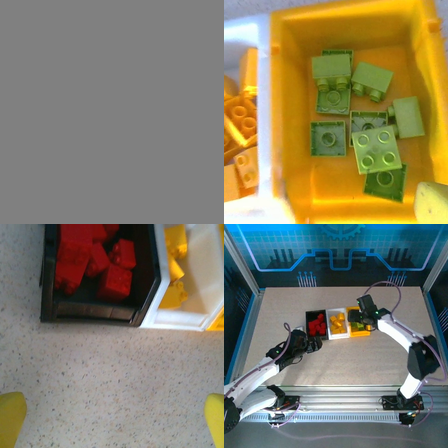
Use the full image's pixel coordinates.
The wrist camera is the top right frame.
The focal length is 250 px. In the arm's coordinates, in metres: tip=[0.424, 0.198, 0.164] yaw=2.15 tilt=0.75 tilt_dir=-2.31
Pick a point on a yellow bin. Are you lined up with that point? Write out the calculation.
Yellow bin: pixel (361, 12)
Going straight down, the gripper lands at: (350, 180)
Error right in the image ~ 0.021 m
Error up in the image ~ 0.123 m
Image right, in the arm's axes = (cos(yaw), sin(yaw)) = (cos(2.15), sin(2.15)) = (-0.547, 0.837)
Image up, in the arm's axes = (-sin(yaw), cos(yaw)) = (-0.837, -0.547)
Move = error right * image right + error up * image up = 0.021 * (-0.547, 0.837) + 0.123 * (-0.837, -0.547) = (-0.114, -0.050) m
Target = tip + move = (0.424, 0.198) + (-0.114, -0.050) = (0.310, 0.148) m
Distance to move = sqrt((-0.114)**2 + (-0.050)**2) = 0.124 m
Lined up (within 0.02 m)? 0.124 >= 0.02, so no
